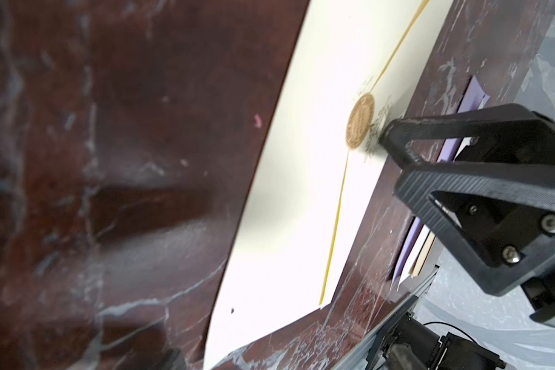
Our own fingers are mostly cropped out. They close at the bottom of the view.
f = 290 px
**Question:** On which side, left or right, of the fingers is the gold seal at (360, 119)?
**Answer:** right

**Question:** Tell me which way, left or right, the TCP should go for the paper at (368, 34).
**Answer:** right

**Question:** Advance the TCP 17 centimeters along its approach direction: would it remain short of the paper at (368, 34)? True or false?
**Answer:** false

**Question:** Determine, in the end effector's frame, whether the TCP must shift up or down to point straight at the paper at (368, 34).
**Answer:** up

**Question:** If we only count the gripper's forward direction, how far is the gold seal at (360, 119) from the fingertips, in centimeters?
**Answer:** 7.7 centimeters

